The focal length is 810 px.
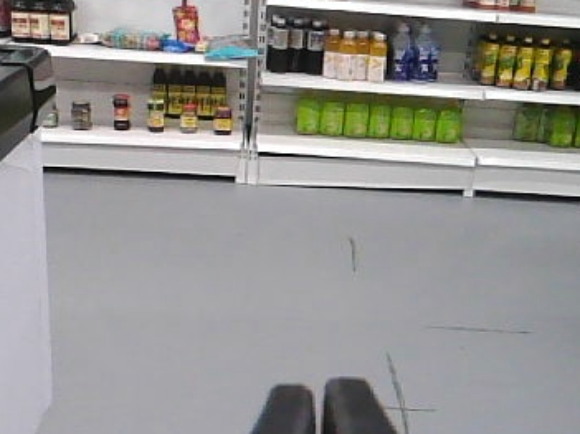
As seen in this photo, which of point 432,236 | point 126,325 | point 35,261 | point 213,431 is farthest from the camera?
point 432,236

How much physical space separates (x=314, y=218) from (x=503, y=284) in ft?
2.547

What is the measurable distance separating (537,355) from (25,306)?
1.398m

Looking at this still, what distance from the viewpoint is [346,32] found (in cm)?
315.3

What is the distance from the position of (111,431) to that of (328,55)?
72.56 inches

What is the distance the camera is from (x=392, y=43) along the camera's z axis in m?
3.181

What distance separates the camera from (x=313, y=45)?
3133 mm

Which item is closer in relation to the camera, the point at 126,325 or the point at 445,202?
the point at 126,325

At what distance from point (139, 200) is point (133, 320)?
3.067 ft

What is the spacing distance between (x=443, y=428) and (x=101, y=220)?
1.515m

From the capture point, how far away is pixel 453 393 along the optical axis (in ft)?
6.035

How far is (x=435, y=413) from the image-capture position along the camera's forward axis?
176.1 centimetres

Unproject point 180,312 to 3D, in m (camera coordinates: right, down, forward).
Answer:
(-0.295, 0.260, 2.214)

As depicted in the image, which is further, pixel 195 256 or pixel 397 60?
pixel 397 60

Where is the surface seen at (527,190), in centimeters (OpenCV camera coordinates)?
(94.5, -10.4, 322.2)

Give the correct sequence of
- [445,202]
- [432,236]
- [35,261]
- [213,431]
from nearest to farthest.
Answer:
[35,261] < [213,431] < [432,236] < [445,202]

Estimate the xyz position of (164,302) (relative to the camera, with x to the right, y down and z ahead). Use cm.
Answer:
(-34.5, 23.7, 225.2)

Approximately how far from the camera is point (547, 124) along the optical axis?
3413 mm

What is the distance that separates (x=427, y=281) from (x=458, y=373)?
0.530 m

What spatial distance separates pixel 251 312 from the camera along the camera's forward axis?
2.243 metres

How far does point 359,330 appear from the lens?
6.865ft

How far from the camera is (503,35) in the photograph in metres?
3.284

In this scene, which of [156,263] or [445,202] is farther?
[445,202]
